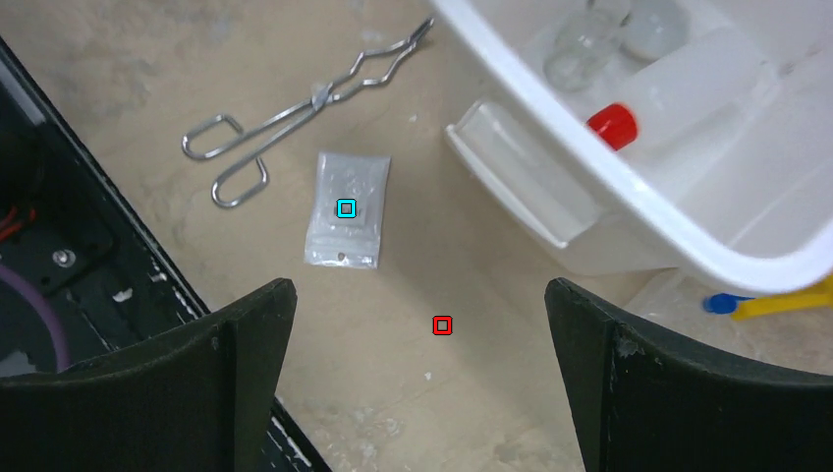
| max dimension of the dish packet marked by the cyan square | 9.2 cm. |
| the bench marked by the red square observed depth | 33.1 cm. |
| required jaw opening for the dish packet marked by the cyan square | 5.7 cm. |
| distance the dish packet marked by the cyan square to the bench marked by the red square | 12.0 cm. |
